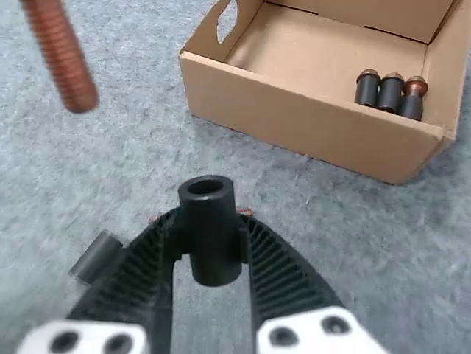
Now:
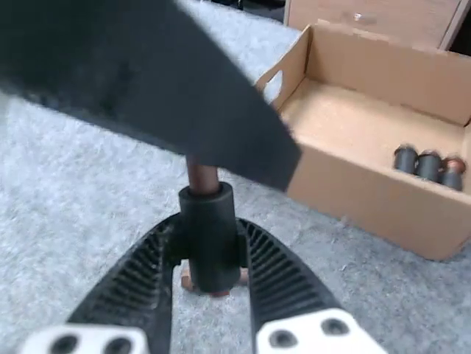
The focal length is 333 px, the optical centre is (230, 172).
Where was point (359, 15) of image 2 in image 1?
out of view
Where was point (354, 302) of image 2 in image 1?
[318, 233]
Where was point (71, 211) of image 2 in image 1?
[28, 174]
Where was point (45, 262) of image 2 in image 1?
[11, 228]
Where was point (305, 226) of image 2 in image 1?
[268, 164]
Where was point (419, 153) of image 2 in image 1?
[381, 77]
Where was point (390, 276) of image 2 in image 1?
[351, 204]
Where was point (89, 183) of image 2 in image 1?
[42, 142]
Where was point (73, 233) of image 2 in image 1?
[35, 196]
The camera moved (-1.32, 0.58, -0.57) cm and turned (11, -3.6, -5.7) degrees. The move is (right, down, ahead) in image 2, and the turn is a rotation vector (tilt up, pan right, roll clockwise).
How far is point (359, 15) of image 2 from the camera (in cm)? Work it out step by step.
In image 1: out of view, so can't triangulate
Depth ~ 94.6 cm
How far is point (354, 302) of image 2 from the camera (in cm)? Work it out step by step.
In image 1: (318, 233)
Lens distortion: small
Corrected for the turn = (318, 233) rotated by (-11, 3.6, 5.7) degrees = (336, 315)
Parallax in x = 336 - 354 = -18 px
Pixels from centre = 336 - 230 = 106 px
Depth = (focal length * move right - pixels from centre * move ahead) / parallax = (333 * (-1.32) - 106 * (-0.57)) / (-18) = (-439.56 - (-60.42)) / (-18) = -379.14 / (-18) = 21.1 cm
